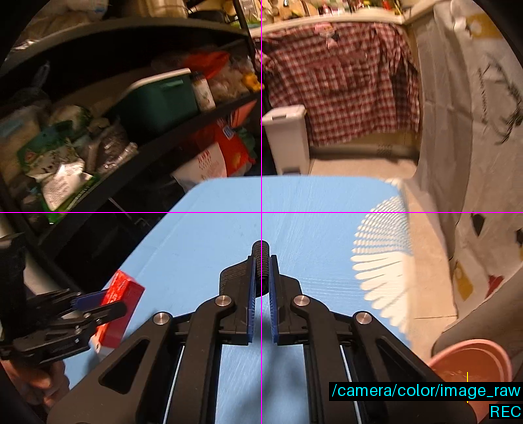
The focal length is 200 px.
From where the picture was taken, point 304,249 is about 27 cm away.
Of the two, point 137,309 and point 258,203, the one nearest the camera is point 137,309.
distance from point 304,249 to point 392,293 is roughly 13 cm
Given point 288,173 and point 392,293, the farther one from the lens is point 288,173.
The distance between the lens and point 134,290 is 17 cm.
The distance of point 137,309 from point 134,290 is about 11 cm.
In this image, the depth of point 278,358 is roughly 16 cm.
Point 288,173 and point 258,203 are 69 cm apart.
